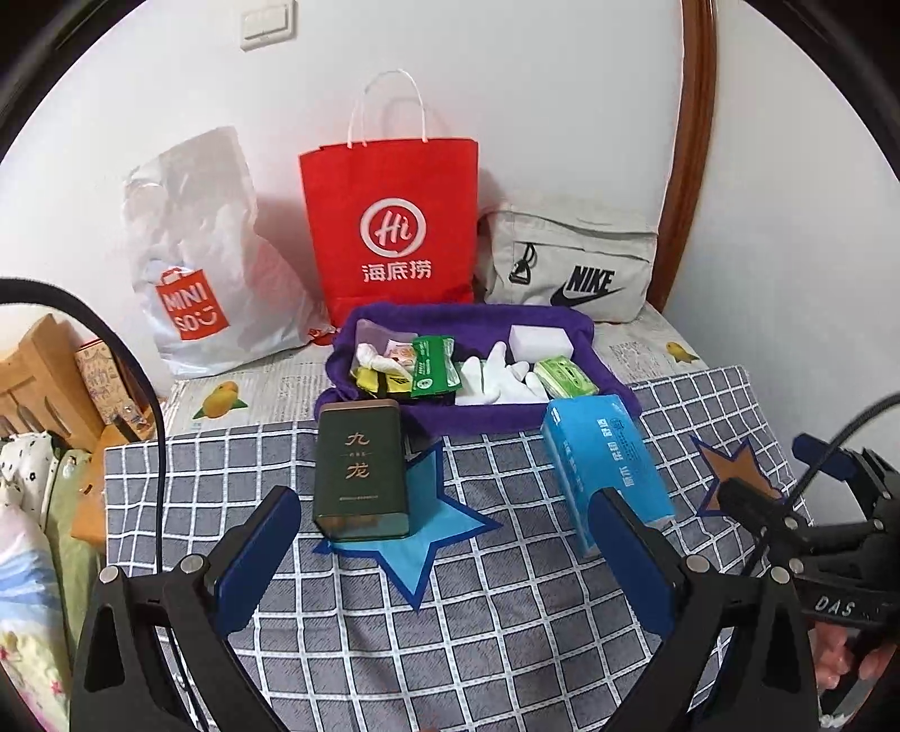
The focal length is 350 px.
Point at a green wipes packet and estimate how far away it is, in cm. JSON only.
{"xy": [433, 366], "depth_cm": 39.8}
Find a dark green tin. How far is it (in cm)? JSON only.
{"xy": [360, 467], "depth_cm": 27.8}
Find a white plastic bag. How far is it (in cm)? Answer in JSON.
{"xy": [197, 253], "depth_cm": 29.5}
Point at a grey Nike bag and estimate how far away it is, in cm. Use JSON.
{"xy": [568, 264], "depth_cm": 48.1}
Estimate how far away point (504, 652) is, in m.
0.219
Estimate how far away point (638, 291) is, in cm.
52.9
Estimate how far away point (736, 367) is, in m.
0.437
